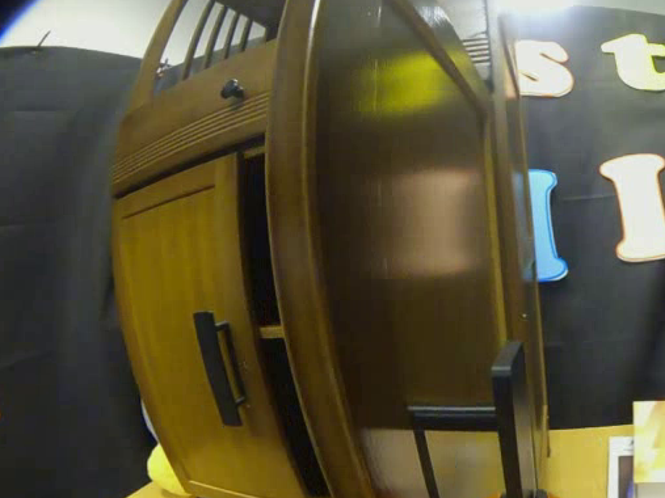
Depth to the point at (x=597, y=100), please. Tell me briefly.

About 729 mm.

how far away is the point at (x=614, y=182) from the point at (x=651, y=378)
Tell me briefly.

Somewhere around 501 mm.

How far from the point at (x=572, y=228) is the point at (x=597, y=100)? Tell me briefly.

Close to 341 mm.

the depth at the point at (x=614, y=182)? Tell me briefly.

It's roughly 705 mm from the lens.

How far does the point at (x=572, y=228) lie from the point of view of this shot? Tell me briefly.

The point at (x=572, y=228) sits about 737 mm away.

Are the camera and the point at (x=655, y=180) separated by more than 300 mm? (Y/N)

Y

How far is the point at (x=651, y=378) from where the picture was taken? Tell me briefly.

I'd estimate 660 mm.

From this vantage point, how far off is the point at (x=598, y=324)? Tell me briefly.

711 mm, roughly.

